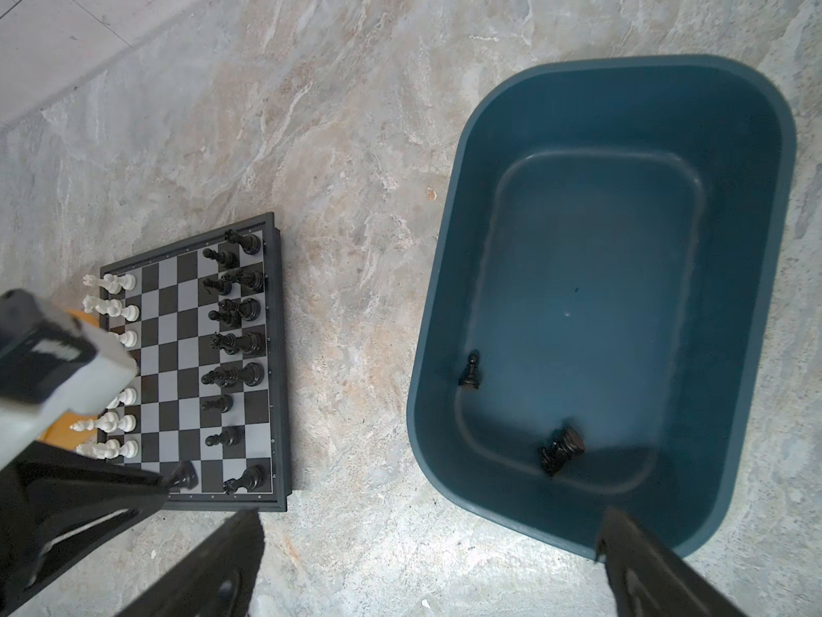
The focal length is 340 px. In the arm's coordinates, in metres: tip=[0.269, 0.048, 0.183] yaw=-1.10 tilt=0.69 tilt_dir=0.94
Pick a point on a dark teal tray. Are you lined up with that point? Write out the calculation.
Dark teal tray: pixel (619, 194)
Spot straight below the gripper: (506, 439)
Offset right in the picture ≈ 0.084 m
Offset up in the picture ≈ 0.160 m
Picture right, in the arm's axes = (cos(yaw), sin(yaw)) = (cos(-1.10), sin(-1.10)) = (0.454, -0.891)
Picture up, in the arm's axes = (-sin(yaw), cos(yaw)) = (0.891, 0.454)
Move = offset right * picture right + offset up * picture up = 0.084 * (0.454, -0.891) + 0.160 * (0.891, 0.454) = (0.181, -0.002) m
Goal = tip + move = (0.269, 0.048) + (0.181, -0.002) = (0.450, 0.046) m
Length of the move = sqrt(0.181^2 + (-0.002)^2) = 0.181 m
Lined up (within 0.02 m)? 0.181 >= 0.02, so no
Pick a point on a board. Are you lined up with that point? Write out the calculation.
Board: pixel (174, 354)
Spot straight below the gripper: (506, 439)
Offset right in the picture ≈ -0.322 m
Offset up in the picture ≈ 0.066 m
Picture right, in the arm's axes = (cos(yaw), sin(yaw)) = (cos(-1.10), sin(-1.10)) = (0.454, -0.891)
Picture up, in the arm's axes = (-sin(yaw), cos(yaw)) = (0.891, 0.454)
Move = offset right * picture right + offset up * picture up = -0.322 * (0.454, -0.891) + 0.066 * (0.891, 0.454) = (-0.087, 0.317) m
Goal = tip + move = (0.269, 0.048) + (-0.087, 0.317) = (0.182, 0.365) m
Length of the move = sqrt((-0.087)^2 + 0.317^2) = 0.329 m
Lined up (within 0.02 m)? 0.329 >= 0.02, so no
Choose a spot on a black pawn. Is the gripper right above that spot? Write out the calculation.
Black pawn: pixel (249, 242)
Spot straight below the gripper: (506, 439)
Offset right in the picture ≈ -0.222 m
Offset up in the picture ≈ 0.158 m
Picture right, in the arm's axes = (cos(yaw), sin(yaw)) = (cos(-1.10), sin(-1.10)) = (0.454, -0.891)
Picture up, in the arm's axes = (-sin(yaw), cos(yaw)) = (0.891, 0.454)
Move = offset right * picture right + offset up * picture up = -0.222 * (0.454, -0.891) + 0.158 * (0.891, 0.454) = (0.040, 0.270) m
Goal = tip + move = (0.269, 0.048) + (0.040, 0.270) = (0.309, 0.318) m
Length of the move = sqrt(0.040^2 + 0.270^2) = 0.273 m
Lined up (within 0.02 m)? 0.273 >= 0.02, so no
